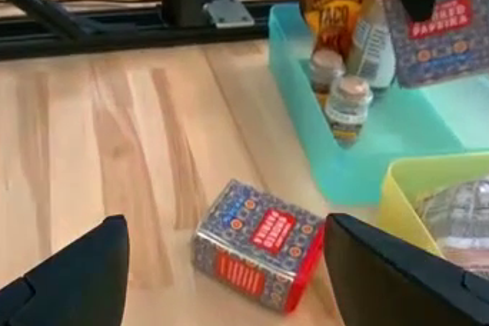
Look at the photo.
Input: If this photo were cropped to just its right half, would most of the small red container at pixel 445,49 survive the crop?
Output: yes
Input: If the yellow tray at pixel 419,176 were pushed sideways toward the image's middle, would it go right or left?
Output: left
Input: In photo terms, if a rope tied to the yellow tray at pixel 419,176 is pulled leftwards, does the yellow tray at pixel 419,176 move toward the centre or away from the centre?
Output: toward the centre
